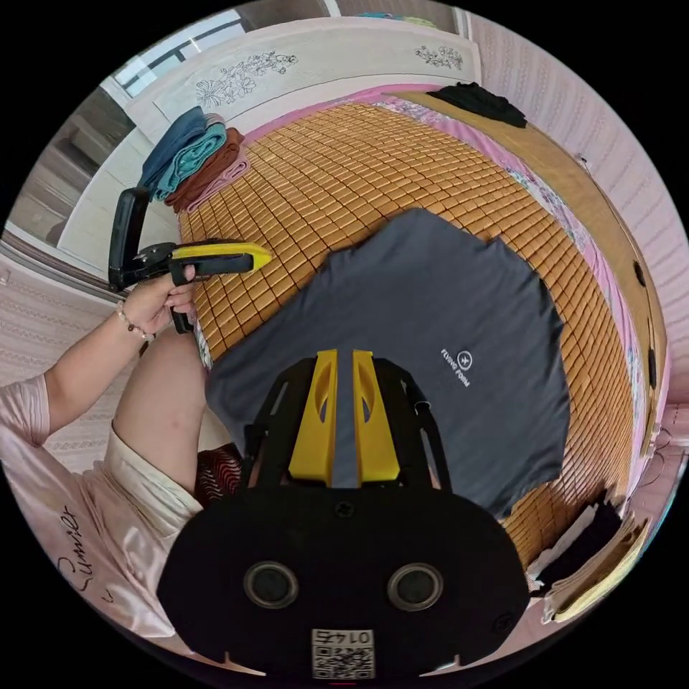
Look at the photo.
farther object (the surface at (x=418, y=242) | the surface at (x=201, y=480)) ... the surface at (x=201, y=480)
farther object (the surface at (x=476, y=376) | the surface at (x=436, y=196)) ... the surface at (x=436, y=196)
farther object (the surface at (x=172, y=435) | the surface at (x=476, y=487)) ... the surface at (x=172, y=435)
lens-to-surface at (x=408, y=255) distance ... 11.7 in
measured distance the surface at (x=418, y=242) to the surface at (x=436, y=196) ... 5.4 in
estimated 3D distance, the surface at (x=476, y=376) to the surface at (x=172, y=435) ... 21.4 in
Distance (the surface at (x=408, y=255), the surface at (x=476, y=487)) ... 15.2 in
